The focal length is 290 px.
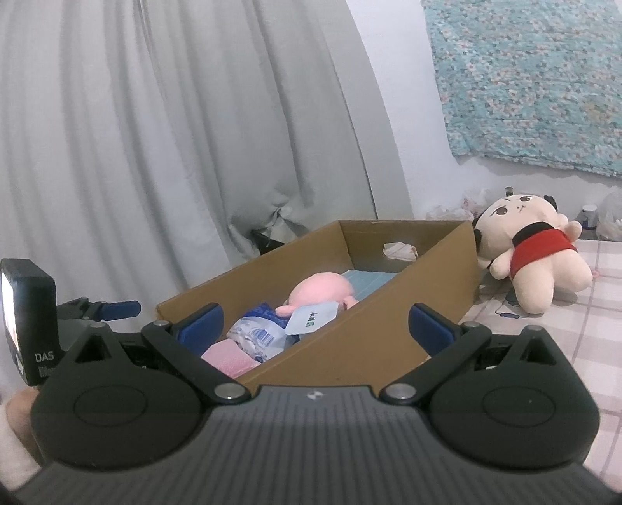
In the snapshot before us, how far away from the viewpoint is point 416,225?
1.384 feet

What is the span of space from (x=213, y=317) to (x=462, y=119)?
190.8cm

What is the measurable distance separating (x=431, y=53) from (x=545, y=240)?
1.83 m

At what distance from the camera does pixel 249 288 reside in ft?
1.36

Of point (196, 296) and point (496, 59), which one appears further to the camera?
point (496, 59)

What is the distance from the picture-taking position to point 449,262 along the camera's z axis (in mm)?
295

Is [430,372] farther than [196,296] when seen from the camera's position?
No

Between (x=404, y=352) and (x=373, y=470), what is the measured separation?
0.797 ft

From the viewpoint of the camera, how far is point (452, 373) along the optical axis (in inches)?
2.65

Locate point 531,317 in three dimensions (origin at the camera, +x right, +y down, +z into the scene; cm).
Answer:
(25.6, 8.6, 26.9)

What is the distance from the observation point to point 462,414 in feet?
0.17

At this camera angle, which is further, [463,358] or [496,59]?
[496,59]

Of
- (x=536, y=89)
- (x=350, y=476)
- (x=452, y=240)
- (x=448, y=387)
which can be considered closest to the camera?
(x=350, y=476)

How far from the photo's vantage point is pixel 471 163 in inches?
65.15

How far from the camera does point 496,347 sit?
80 millimetres

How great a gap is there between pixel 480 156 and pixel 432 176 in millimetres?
358

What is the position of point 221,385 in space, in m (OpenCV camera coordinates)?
(-0.024, 0.035, 0.065)

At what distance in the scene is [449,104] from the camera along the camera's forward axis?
5.126 feet

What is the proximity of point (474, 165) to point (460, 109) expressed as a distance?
37.6 cm

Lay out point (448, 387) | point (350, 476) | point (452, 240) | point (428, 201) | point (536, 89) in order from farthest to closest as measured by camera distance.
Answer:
point (428, 201)
point (536, 89)
point (452, 240)
point (448, 387)
point (350, 476)

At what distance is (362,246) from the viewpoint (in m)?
0.50

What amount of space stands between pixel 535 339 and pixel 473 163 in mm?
1915

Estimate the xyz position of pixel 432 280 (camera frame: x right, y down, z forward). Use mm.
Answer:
(117, 35, 277)
